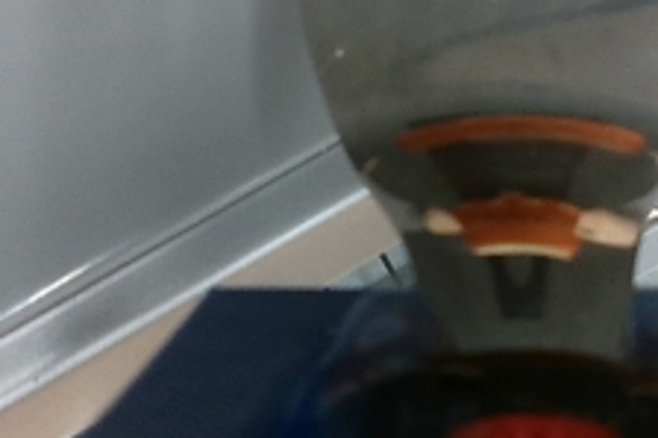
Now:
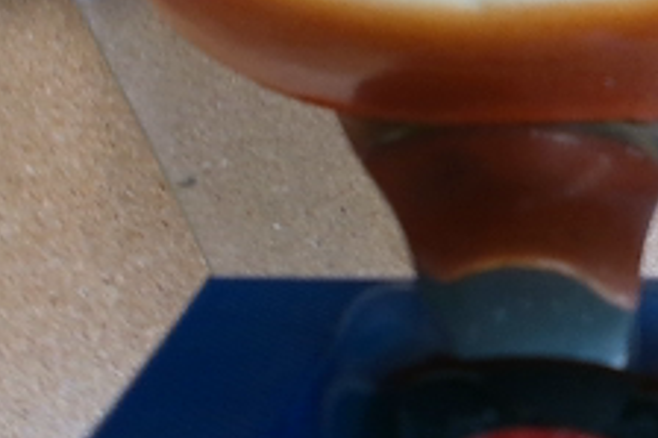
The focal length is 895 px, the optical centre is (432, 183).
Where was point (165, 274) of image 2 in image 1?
out of view
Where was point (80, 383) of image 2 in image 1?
out of view
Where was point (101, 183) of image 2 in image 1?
out of view
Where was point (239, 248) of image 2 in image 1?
out of view
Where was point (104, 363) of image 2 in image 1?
out of view
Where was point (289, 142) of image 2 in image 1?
out of view
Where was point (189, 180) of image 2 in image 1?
out of view
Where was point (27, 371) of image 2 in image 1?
out of view
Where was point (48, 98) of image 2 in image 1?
out of view
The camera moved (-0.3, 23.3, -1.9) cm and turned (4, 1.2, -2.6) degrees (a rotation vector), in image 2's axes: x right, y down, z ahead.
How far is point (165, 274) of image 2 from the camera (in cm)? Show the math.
Same point in image 1: out of view, so can't triangulate
Depth by eye ≈ 34.8 cm
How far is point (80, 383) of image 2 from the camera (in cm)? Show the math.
Same point in image 1: out of view, so can't triangulate
Depth by eye ≈ 33.9 cm
